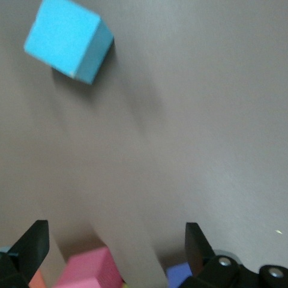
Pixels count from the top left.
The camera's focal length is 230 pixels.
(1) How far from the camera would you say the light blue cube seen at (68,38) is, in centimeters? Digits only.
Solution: 22.0
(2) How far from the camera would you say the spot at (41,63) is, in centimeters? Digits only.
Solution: 28.4
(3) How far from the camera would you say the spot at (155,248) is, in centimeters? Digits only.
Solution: 31.0
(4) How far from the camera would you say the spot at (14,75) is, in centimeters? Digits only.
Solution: 28.9
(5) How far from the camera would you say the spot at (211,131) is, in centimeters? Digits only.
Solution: 27.9
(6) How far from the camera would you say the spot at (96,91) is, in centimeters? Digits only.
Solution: 28.3
